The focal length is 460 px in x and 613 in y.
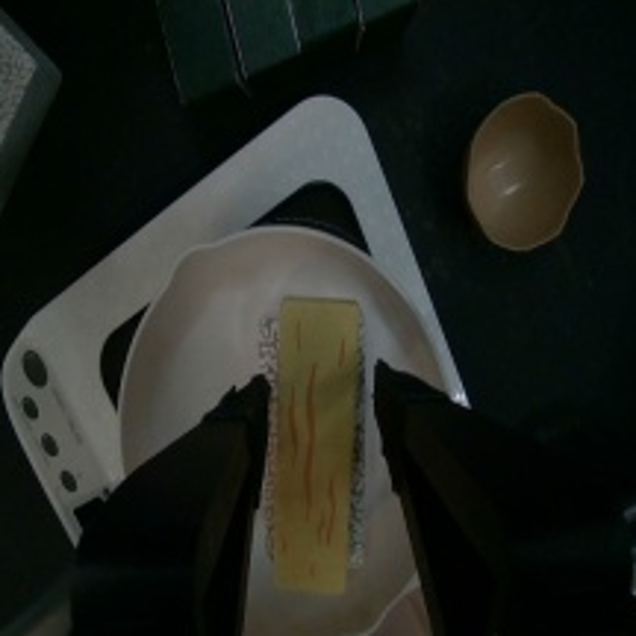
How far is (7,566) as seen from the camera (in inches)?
9.07

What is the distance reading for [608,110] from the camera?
0.201 metres

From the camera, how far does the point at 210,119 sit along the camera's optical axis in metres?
0.201

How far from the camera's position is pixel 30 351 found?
0.612 feet

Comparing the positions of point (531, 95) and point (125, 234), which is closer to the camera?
point (531, 95)

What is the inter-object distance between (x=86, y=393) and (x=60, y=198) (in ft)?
0.228

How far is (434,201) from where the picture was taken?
0.674 feet

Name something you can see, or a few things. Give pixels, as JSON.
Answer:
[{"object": "egg block", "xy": [316, 434]}]

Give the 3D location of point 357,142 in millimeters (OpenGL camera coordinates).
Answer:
(14, 48, -172)

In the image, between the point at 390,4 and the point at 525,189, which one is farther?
the point at 525,189

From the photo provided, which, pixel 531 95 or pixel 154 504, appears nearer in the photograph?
pixel 154 504

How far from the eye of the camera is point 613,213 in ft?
0.675

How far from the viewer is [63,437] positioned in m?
0.194

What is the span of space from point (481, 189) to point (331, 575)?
130mm

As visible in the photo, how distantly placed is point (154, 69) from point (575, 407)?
221 millimetres

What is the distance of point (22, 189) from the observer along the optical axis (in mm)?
205

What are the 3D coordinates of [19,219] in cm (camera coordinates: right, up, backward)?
(-13.7, 3.4, -20.7)

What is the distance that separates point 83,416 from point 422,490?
144mm
